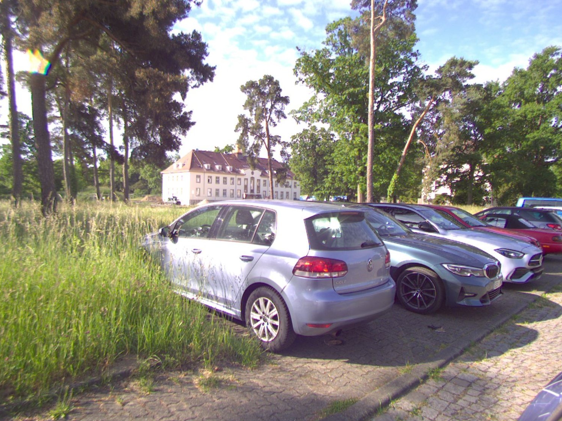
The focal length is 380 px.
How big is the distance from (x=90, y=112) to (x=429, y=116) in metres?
48.9

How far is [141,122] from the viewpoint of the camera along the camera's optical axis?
38.5 feet

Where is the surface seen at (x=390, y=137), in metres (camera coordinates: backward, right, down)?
(-59.01, 16.67, -10.82)

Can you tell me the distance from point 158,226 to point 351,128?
4842 cm

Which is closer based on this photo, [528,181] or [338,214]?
[338,214]

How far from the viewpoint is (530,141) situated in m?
63.7

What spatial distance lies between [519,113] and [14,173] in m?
71.2

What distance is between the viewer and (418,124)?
52.4 m

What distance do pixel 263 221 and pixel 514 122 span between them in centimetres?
8028

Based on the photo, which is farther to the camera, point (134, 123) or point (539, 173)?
point (539, 173)

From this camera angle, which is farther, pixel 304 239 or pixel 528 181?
pixel 528 181

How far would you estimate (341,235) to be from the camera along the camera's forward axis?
13.8 ft

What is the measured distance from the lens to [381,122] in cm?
6078

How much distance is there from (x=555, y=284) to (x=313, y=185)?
73.3m

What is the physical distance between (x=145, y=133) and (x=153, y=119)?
1.52 meters

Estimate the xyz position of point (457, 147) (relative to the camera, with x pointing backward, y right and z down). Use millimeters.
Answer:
(-59828, 26999, -9306)

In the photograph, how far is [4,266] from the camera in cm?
355

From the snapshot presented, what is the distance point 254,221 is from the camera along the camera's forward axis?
4.27m

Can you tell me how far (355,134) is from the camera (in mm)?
51631

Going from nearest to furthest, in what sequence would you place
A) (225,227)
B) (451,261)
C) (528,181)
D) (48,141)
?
(225,227), (451,261), (48,141), (528,181)

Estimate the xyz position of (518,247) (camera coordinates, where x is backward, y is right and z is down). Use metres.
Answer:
(-7.20, 4.31, 0.65)

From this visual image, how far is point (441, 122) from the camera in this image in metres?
50.6

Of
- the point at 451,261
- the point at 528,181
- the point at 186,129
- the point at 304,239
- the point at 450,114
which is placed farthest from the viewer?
the point at 528,181
